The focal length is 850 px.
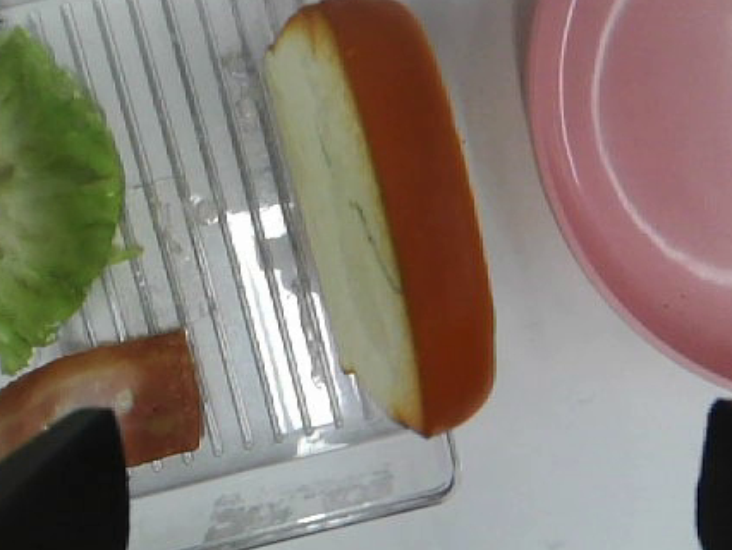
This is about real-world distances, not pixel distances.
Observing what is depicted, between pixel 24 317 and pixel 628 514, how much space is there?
0.691 ft

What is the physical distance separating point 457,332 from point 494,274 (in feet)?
0.431

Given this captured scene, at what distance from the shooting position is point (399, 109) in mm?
157

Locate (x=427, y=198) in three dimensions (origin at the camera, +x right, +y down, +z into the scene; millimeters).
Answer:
(11, -14, 156)

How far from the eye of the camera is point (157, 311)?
0.295 metres

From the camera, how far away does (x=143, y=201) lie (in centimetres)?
29.0

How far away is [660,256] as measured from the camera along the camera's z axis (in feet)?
0.930

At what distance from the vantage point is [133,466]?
283 mm

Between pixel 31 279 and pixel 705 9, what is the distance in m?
0.225

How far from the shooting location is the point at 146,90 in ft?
0.934

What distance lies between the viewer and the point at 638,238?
0.282 m

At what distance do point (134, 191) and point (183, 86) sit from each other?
39 mm

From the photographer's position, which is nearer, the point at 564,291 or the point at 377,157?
the point at 377,157

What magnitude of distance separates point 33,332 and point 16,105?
6.3 cm

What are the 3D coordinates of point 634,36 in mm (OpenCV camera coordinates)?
(89, -79, 275)

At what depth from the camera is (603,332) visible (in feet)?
0.965

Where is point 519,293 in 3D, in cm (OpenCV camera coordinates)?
(5.3, 0.6, 29.2)

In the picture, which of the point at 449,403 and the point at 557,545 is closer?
the point at 449,403

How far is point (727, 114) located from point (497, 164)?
79mm

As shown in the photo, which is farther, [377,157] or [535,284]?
[535,284]

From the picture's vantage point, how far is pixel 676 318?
10.97 inches
